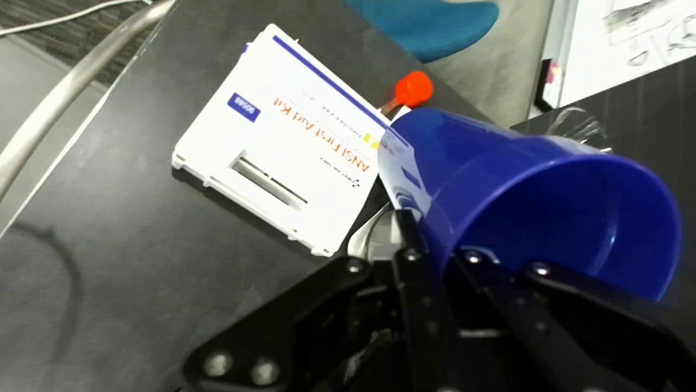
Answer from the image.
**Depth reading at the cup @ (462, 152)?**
About 0.156 metres.

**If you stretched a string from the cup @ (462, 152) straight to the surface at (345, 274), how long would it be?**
About 0.073 metres.

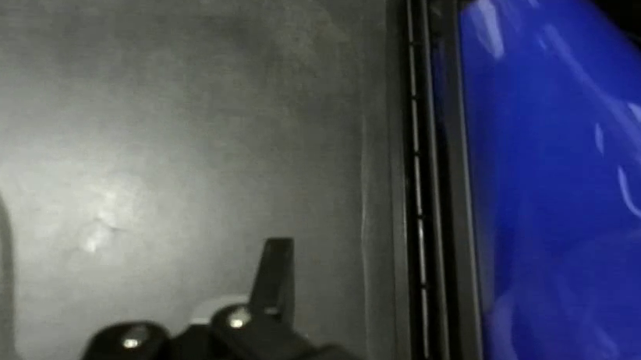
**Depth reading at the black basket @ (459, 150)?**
About 0.165 metres.

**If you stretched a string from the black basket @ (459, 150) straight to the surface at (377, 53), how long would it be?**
About 0.151 metres.

